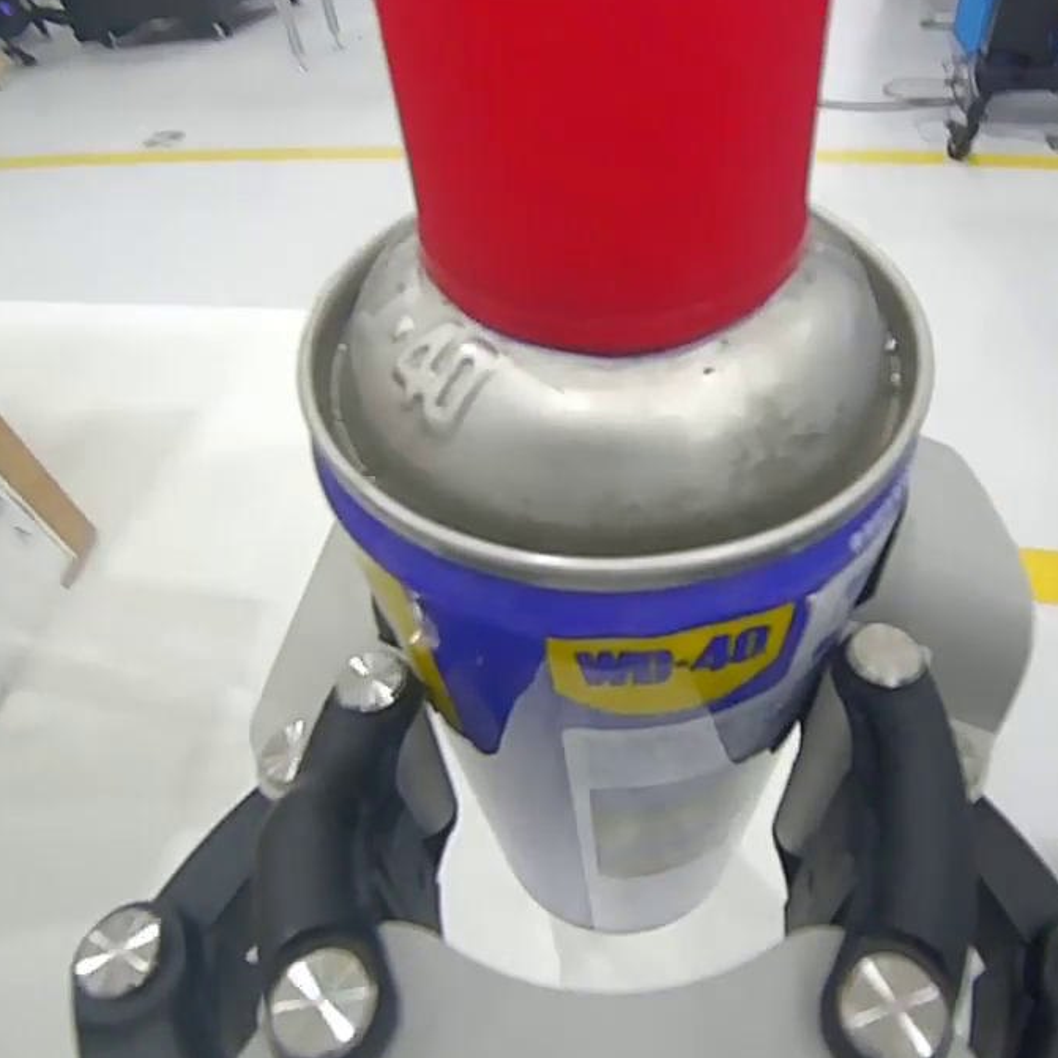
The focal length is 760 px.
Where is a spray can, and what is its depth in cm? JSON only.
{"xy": [612, 407], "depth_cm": 6.3}
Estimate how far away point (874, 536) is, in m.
0.07
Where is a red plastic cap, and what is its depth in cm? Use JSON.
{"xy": [598, 8], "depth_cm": 4.6}
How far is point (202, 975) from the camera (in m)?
0.07
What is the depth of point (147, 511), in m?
0.38
